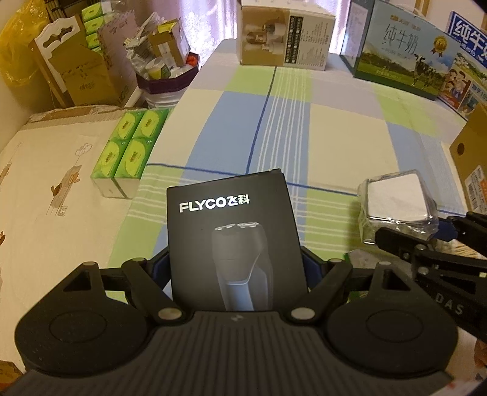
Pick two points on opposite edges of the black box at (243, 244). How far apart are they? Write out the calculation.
True size ≈ 7.5 cm
Edge pixels: (170, 257), (297, 236)
Size in the image = √((297 − 170)² + (257 − 236)²) = 129 px
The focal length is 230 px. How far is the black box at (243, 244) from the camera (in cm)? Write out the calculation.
Depth = focal length × true size ÷ size in the image = 230 × 7.5 ÷ 129 = 13.4 cm
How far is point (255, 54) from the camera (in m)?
0.391
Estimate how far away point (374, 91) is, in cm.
38.6
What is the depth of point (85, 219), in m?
0.534
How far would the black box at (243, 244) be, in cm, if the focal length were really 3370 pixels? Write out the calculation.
Depth = focal length × true size ÷ size in the image = 3370 × 7.5 ÷ 129 = 195.9 cm
